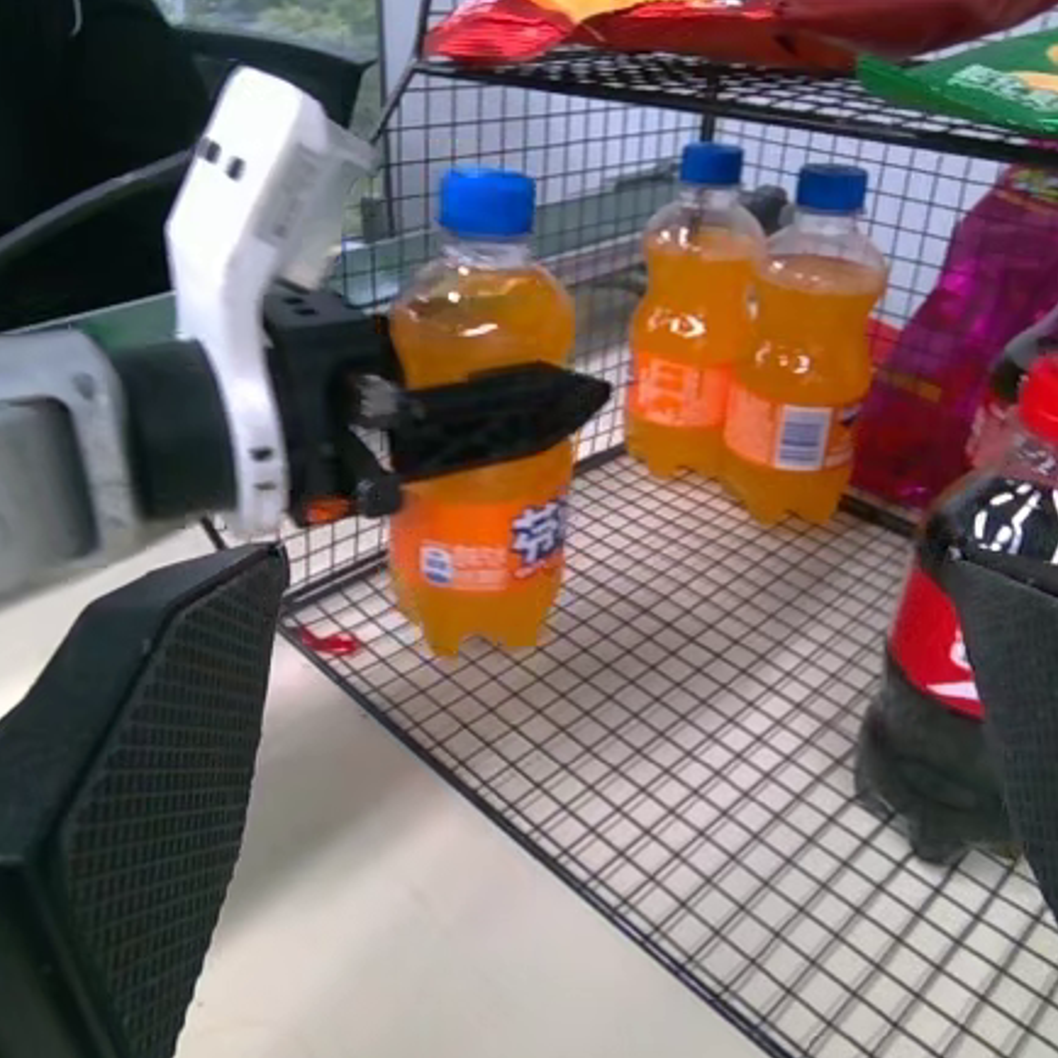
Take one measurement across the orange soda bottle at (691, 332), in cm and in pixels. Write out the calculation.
True span ≈ 15.4 cm
Edge pixels: (674, 470), (716, 144)
Span in the image = sqrt((716 - 674)^2 + (470 - 144)^2) = 329 px
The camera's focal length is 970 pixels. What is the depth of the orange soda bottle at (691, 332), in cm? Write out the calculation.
Depth = focal length * true span / span in the image = 970 * 15.4 / 329 = 45.4 cm
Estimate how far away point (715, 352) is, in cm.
45.5
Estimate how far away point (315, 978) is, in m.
0.261
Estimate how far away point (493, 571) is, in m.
0.327
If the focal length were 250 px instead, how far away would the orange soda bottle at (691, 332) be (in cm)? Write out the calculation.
Depth = focal length * true span / span in the image = 250 * 15.4 / 329 = 11.7 cm
